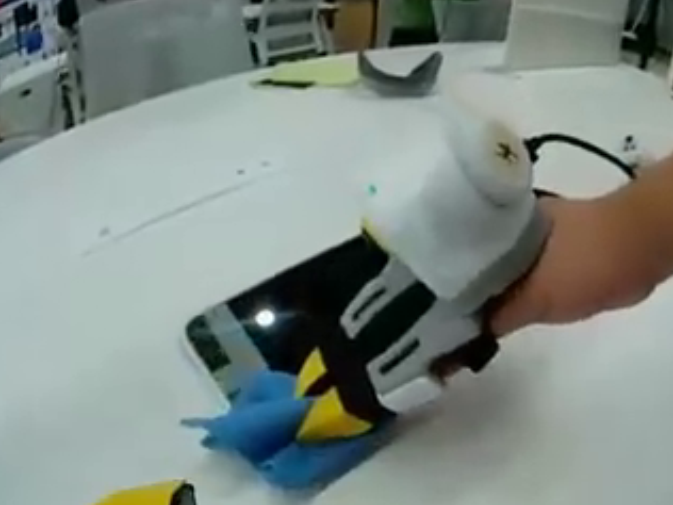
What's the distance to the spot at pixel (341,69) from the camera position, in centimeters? It's roughly 106.6 cm from the lens.
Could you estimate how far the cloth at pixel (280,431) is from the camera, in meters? Close to 0.249 m.
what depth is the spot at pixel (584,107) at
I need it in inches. Somewhere near 33.6 in.
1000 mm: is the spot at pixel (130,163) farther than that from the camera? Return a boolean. false
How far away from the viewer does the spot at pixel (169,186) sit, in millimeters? Its depth is about 591 mm.
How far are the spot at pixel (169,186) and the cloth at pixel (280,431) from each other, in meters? I'd say 0.440 m.
